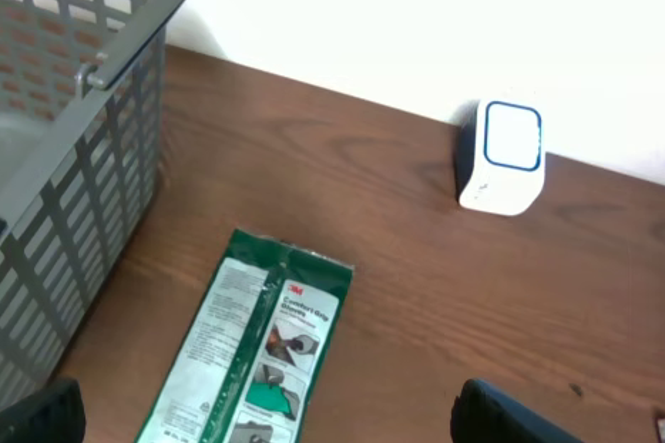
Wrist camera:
How far ahead, along the approach direction, is the package at (220, 435) from the gripper fingers? Report lengths in inches. Digits only.
Answer: 8.7
Where's the package at (220, 435) relative to the claw, left or right?
Answer: left
